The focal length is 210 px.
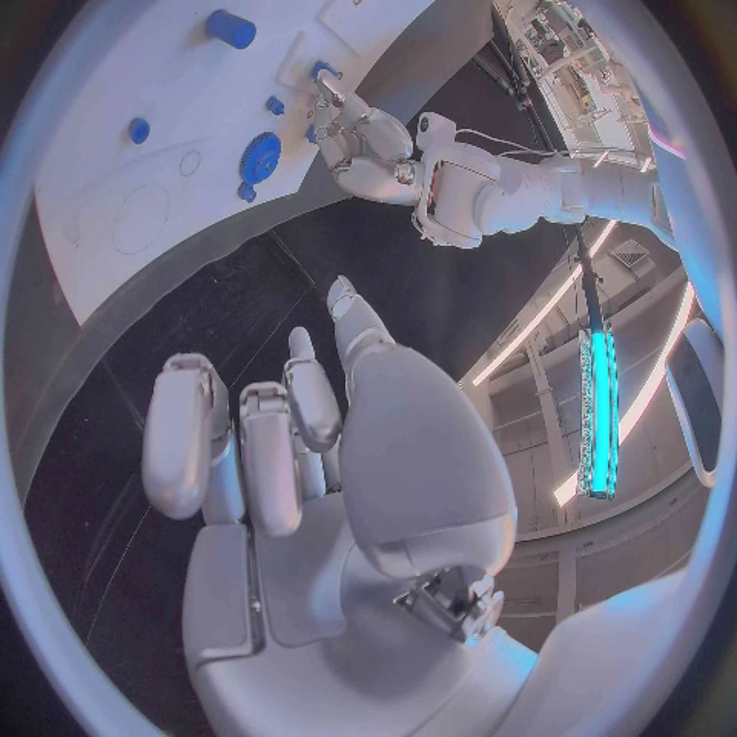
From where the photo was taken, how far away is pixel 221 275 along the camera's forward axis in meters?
0.713

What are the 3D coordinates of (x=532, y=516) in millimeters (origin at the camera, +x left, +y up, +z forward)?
(-2197, -1543, 1873)

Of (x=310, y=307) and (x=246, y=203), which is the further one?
(x=310, y=307)

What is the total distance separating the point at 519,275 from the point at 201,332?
5.295ft

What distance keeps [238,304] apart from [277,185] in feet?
1.997

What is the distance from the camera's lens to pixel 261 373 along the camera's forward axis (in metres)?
0.803

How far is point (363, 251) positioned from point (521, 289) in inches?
38.15

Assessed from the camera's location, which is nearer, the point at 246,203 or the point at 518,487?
the point at 246,203

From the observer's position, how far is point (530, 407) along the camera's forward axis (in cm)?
232.4

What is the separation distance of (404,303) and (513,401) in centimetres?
251.9

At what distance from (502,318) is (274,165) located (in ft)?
4.450

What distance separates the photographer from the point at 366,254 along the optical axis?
3.185ft

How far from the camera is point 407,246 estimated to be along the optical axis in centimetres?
93.8

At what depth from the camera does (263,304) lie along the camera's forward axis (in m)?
0.842

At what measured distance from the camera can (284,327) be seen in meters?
0.905

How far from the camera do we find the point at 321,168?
361mm

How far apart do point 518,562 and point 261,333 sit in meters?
2.135

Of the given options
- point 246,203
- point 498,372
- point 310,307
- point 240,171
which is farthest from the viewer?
point 498,372

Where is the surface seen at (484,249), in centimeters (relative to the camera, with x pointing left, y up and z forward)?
(-64.0, 49.9, 90.9)

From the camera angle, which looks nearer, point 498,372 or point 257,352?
point 257,352

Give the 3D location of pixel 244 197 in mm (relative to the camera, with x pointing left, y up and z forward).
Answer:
(157, 183, 214)

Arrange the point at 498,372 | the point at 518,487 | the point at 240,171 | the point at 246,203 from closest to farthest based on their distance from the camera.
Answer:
the point at 240,171 → the point at 246,203 → the point at 518,487 → the point at 498,372

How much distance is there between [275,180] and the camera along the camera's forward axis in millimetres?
269
